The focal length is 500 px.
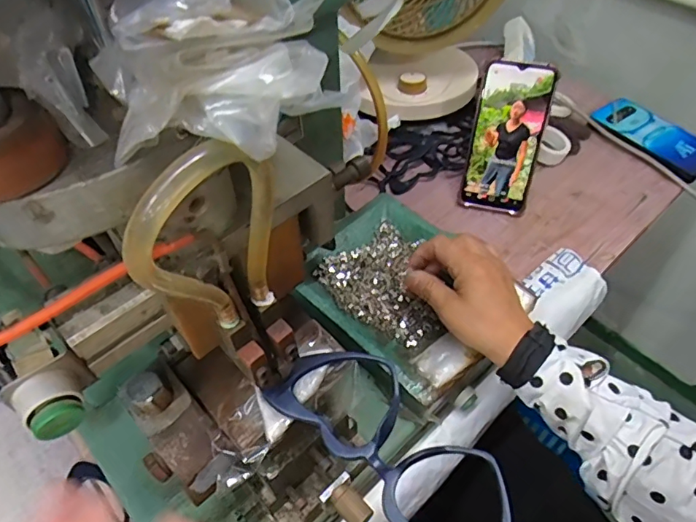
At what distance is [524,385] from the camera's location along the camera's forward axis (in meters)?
0.383

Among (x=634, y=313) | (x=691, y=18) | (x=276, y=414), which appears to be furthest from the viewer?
(x=634, y=313)

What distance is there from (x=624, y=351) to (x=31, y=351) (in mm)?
1436

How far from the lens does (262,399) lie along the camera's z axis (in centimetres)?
27.3

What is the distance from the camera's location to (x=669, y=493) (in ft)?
1.119

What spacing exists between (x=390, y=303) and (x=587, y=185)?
0.350 meters

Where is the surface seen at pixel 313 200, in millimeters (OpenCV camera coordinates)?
(-16, -28, 234)

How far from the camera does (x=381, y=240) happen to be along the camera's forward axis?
50.8 centimetres

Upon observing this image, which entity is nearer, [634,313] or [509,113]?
[509,113]

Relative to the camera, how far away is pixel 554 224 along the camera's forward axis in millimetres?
598

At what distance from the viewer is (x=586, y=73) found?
101.9 cm

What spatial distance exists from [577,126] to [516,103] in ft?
0.621

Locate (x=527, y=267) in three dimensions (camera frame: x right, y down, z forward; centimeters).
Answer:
(20.3, 0.8, 56.8)

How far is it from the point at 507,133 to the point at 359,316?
0.289 metres

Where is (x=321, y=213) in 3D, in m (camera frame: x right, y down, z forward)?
(-0.013, -0.023, 0.244)

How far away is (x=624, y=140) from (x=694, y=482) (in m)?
0.488

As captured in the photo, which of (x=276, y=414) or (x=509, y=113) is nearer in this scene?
(x=276, y=414)

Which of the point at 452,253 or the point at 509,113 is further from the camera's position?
the point at 509,113

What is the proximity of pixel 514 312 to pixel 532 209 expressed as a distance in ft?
0.901

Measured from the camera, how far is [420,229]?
1.663ft

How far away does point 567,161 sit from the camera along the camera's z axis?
2.192 ft

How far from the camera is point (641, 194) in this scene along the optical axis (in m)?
0.632

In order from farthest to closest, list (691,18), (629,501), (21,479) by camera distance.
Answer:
1. (691,18)
2. (21,479)
3. (629,501)
